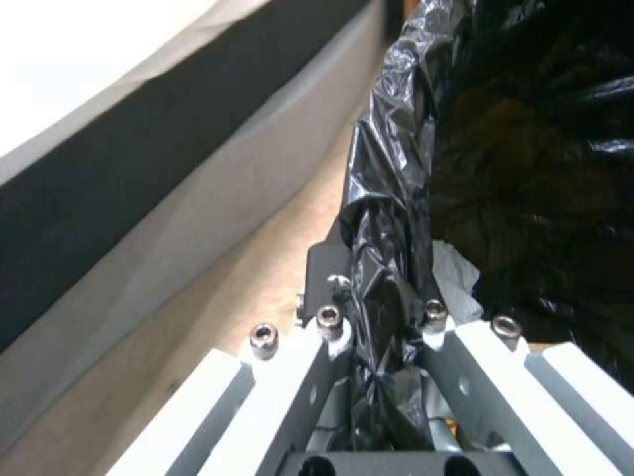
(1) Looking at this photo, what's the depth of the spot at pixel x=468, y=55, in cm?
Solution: 13.5 cm
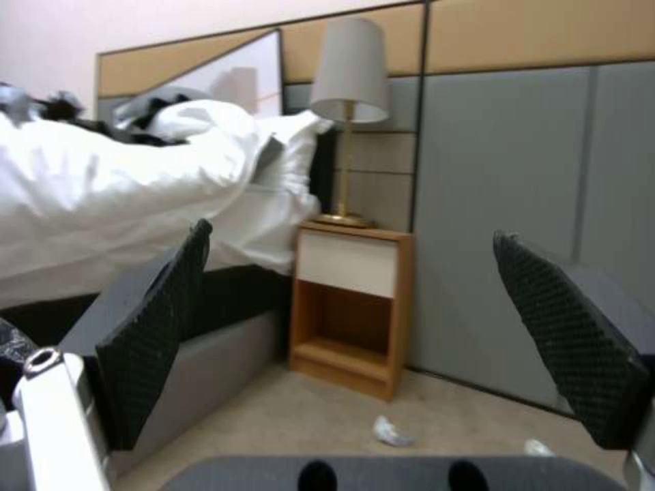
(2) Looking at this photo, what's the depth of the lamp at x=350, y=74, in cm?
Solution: 111.8 cm
